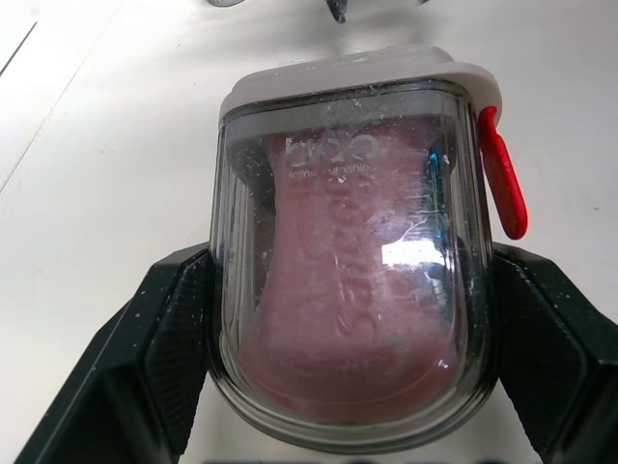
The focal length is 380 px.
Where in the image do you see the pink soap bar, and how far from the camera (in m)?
[348, 291], 0.073 m

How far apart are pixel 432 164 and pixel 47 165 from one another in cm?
21.0

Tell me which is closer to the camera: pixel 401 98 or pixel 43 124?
pixel 401 98

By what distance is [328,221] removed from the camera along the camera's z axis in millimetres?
79

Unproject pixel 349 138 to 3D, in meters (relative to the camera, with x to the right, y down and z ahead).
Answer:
(0.008, -0.020, 0.083)

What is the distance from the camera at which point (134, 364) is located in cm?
5.6

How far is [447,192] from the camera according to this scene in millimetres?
78

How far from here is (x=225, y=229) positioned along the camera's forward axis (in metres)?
0.088

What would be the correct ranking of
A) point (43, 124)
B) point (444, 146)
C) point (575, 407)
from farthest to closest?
point (43, 124) → point (444, 146) → point (575, 407)

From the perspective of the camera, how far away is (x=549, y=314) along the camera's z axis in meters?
0.062

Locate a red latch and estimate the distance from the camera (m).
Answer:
[502, 185], 0.089 m

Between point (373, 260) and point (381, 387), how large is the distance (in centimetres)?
2.3

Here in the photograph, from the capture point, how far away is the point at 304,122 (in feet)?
0.284

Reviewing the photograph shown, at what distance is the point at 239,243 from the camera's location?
0.085m

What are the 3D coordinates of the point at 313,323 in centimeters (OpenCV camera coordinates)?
(0.1, 1.7, 7.3)

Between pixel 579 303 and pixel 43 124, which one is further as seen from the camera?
pixel 43 124

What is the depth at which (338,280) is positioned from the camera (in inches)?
2.94

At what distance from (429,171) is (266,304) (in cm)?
4.3

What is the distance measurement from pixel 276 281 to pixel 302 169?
2.5 cm
